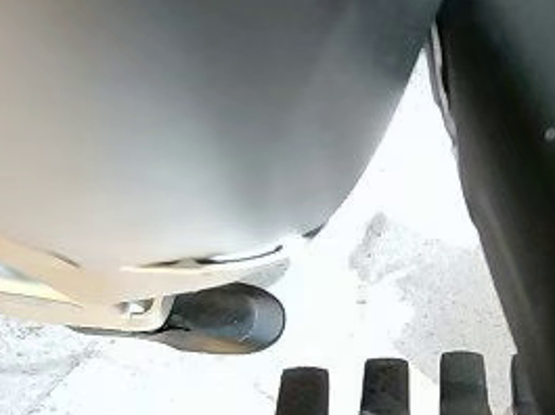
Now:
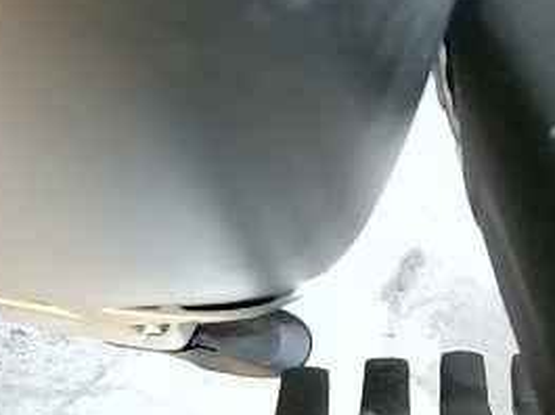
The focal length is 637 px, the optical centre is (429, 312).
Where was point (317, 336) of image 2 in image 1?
[288, 310]
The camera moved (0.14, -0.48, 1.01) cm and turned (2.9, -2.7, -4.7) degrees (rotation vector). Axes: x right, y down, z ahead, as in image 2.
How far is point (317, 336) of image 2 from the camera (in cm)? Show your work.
Same point in image 1: (288, 310)
Lens distortion: small
Without the rotation = (288, 310) rotated by (-2.9, 2.7, 4.7) degrees = (318, 332)
Disparity in y = 332 - 336 = -4 px, too small to triangulate
Depth by eye ≈ 54.0 cm
